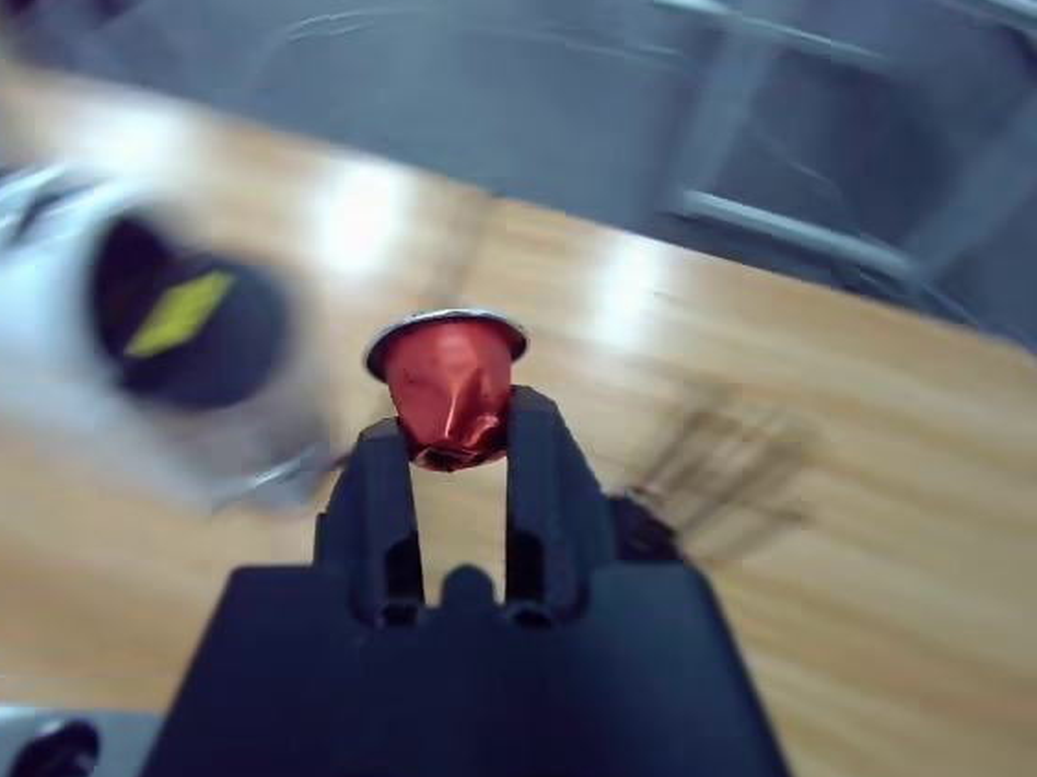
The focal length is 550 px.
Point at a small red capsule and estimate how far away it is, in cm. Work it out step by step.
Pixel: (448, 385)
Edges: (428, 314), (496, 456)
Apparent size = √((496 - 428)² + (456 - 314)²) = 157 px
Real size ≈ 3.3 cm
Depth = focal length · real size / apparent size = 550 · 3.3 / 157 = 11.6 cm
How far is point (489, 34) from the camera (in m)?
2.137
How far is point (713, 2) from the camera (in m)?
2.359
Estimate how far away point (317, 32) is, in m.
2.030
